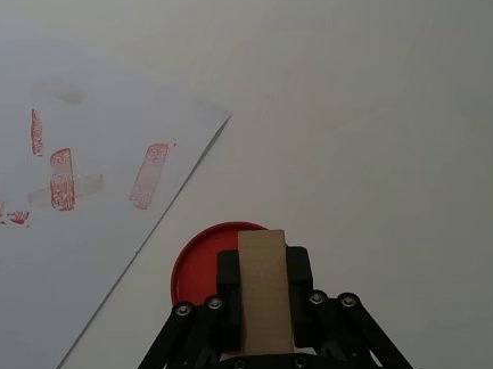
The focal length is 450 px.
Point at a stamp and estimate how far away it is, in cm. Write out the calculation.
Position in the image: (262, 289)
Edge pixels: (242, 292), (288, 291)
Size in the image = √((288 - 242)² + (292 - 291)²) = 46 px
Real size ≈ 1.6 cm
Distance = focal length · real size / size in the image = 450 · 1.6 / 46 = 15.7 cm
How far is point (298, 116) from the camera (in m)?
0.29
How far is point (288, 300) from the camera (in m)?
0.15
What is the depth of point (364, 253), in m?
0.24
